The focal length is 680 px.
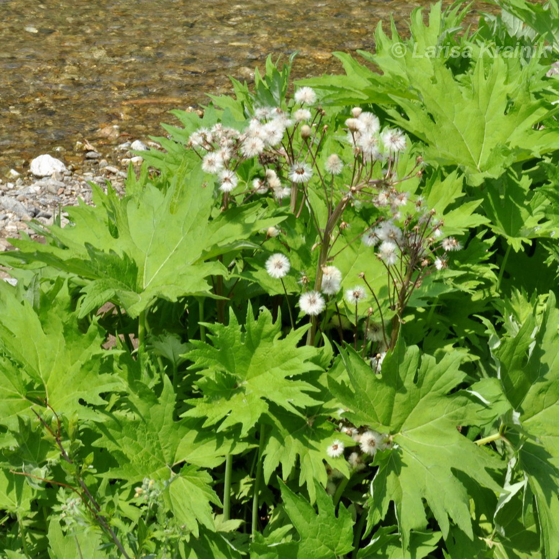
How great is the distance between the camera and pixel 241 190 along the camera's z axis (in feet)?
7.89

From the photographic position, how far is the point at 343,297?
203cm

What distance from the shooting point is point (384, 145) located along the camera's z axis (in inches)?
77.1

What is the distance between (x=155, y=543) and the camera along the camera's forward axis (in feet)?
5.36

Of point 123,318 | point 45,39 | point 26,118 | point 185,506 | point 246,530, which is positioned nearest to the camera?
point 185,506

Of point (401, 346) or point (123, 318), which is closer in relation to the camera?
point (401, 346)

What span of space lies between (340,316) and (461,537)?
0.77 meters

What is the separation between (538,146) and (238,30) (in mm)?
5907

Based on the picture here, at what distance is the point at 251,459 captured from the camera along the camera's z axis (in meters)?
2.07

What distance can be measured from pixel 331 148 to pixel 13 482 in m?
1.50

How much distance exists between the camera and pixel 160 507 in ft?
4.61

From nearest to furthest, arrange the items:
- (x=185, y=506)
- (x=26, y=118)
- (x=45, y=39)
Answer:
(x=185, y=506) < (x=26, y=118) < (x=45, y=39)

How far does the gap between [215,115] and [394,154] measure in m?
0.91

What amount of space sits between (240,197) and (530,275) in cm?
110

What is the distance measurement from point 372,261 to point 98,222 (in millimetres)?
863

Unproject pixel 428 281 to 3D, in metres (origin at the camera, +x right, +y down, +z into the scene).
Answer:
(0.46, 0.01, 2.08)

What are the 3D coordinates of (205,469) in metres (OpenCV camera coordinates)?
(-0.21, 0.54, 1.96)

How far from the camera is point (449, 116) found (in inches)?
98.7

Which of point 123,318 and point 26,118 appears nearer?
point 123,318

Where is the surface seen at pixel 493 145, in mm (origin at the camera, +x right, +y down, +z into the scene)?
(784, -490, 2498)

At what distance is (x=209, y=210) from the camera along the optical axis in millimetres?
1940

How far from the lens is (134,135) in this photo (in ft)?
18.7
